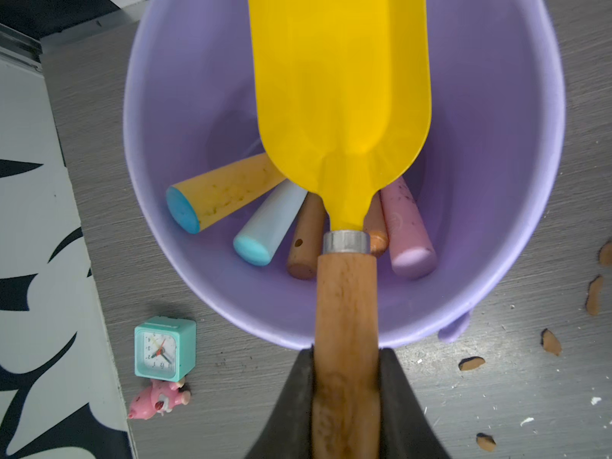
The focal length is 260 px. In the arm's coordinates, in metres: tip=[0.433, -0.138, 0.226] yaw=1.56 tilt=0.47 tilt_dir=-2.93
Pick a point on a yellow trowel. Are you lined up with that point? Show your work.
Yellow trowel: at (340, 100)
Spot straight below the gripper: (342, 366)
Gap right in the picture ≈ 0.000 m
Gap up in the picture ≈ 0.095 m
Picture right, in the arm's axes = (cos(yaw), sin(yaw)) = (cos(1.56), sin(1.56)) = (0.011, 1.000)
Picture up, in the arm's axes = (-sin(yaw), cos(yaw)) = (-1.000, 0.011)
Move = gap right × picture right + gap up × picture up = 0.000 × (0.011, 1.000) + 0.095 × (-1.000, 0.011) = (-0.095, 0.001) m
Goal = tip + move = (0.433, -0.138) + (-0.095, 0.001) = (0.338, -0.137) m
Distance to move = √((-0.095)² + 0.001²) = 0.095 m
Lined up (within 0.02 m)? 0.095 ≥ 0.02, so no
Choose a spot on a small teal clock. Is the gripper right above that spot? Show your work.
Small teal clock: at (164, 347)
Spot straight below the gripper: (342, 366)
Gap right in the picture ≈ -0.235 m
Gap up in the picture ≈ -0.092 m, ignoring height (the point only appears above the landing spot because of the viewpoint)
Picture right, in the arm's axes = (cos(yaw), sin(yaw)) = (cos(1.56), sin(1.56)) = (0.011, 1.000)
Picture up, in the arm's axes = (-sin(yaw), cos(yaw)) = (-1.000, 0.011)
Move = gap right × picture right + gap up × picture up = -0.235 × (0.011, 1.000) + (-0.092) × (-1.000, 0.011) = (0.089, -0.236) m
Goal = tip + move = (0.433, -0.138) + (0.089, -0.236) = (0.522, -0.374) m
Distance to move = √(0.089² + (-0.236)²) = 0.252 m
Lined up (within 0.02 m)? 0.252 ≥ 0.02, so no
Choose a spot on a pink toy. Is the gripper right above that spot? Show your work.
Pink toy: at (158, 398)
Spot straight below the gripper: (342, 366)
Gap right in the picture ≈ -0.250 m
Gap up in the picture ≈ -0.156 m
Picture right, in the arm's axes = (cos(yaw), sin(yaw)) = (cos(1.56), sin(1.56)) = (0.011, 1.000)
Picture up, in the arm's axes = (-sin(yaw), cos(yaw)) = (-1.000, 0.011)
Move = gap right × picture right + gap up × picture up = -0.250 × (0.011, 1.000) + (-0.156) × (-1.000, 0.011) = (0.153, -0.252) m
Goal = tip + move = (0.433, -0.138) + (0.153, -0.252) = (0.586, -0.390) m
Distance to move = √(0.153² + (-0.252)²) = 0.295 m
Lined up (within 0.02 m)? 0.295 ≥ 0.02, so no
